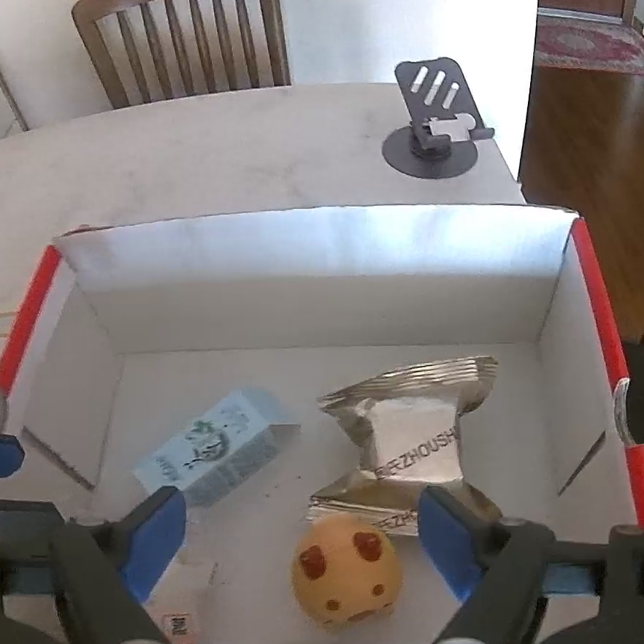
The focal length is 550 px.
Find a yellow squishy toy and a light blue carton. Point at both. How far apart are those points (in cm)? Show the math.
Yellow squishy toy: at (347, 570), depth ≈ 19.4 cm
Light blue carton: at (216, 447), depth ≈ 27.5 cm
Gap across the image ≈ 7.0 cm
Depth gap = 27.5 - 19.4 = 8.1 cm
Distance = √(gap across the image² + depth gap²) = √(7.0² + 8.1²) = 10.7 cm
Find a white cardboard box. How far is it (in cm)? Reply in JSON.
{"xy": [315, 252], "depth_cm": 27.3}
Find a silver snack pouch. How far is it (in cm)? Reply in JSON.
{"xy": [406, 442], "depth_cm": 24.9}
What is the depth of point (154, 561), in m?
0.12
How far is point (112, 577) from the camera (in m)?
0.07
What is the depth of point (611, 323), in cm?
19.8
